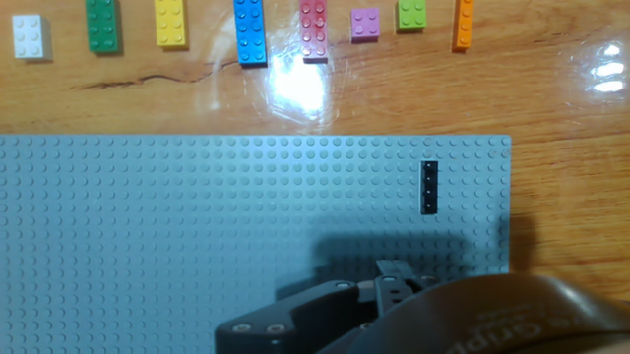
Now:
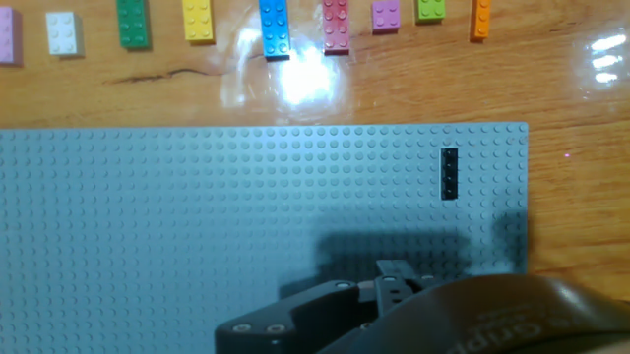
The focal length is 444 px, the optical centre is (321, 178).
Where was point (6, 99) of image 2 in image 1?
out of view
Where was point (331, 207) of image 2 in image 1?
[307, 221]
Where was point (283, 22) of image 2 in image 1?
[258, 28]
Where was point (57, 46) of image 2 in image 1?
[23, 50]
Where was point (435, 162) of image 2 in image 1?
[415, 175]
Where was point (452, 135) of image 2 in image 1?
[432, 147]
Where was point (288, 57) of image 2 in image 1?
[264, 64]
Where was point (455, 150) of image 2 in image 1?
[435, 164]
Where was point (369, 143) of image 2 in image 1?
[347, 154]
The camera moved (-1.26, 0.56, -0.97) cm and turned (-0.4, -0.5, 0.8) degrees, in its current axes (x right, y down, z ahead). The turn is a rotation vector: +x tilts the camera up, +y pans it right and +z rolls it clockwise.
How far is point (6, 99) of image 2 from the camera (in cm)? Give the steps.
In image 1: out of view, so can't triangulate
Depth ≈ 27.8 cm
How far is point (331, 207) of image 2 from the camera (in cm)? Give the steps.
In image 1: (307, 221)
Lens distortion: small
Corrected for the turn = (307, 221) rotated by (0.4, 0.5, -0.8) degrees = (311, 218)
Shift in x = 311 - 331 = -20 px
Pixels from centre = 311 - 321 = -10 px
Depth = (focal length · move right - pixels from centre · move ahead) / shift = (444 · (-1.26) - (-10) · (-0.97)) / (-20) = (-559.44 - 9.7) / (-20) = -569.14 / (-20) = 28.5 cm
